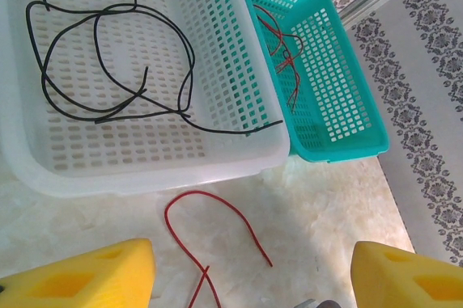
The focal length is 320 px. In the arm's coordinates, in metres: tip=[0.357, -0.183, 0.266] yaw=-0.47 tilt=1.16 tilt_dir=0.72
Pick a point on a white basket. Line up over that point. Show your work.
White basket: pixel (240, 65)
Going straight down, the gripper lands at: (51, 305)
Gap right in the picture ≈ 0.113 m
Gap up in the picture ≈ 0.270 m
Picture right, in the arm's axes = (cos(yaw), sin(yaw)) = (cos(-0.47), sin(-0.47)) = (0.892, -0.453)
Picture up, in the arm's axes = (-sin(yaw), cos(yaw)) = (0.453, 0.892)
Move = gap right · picture right + gap up · picture up = 0.113 · (0.892, -0.453) + 0.270 · (0.453, 0.892) = (0.223, 0.190) m
Target = tip + move = (0.357, -0.183) + (0.223, 0.190) = (0.580, 0.007) m
Length of the move = √(0.223² + 0.190²) = 0.293 m
Lined up before moving (within 0.02 m)? 0.293 ≥ 0.02, so no
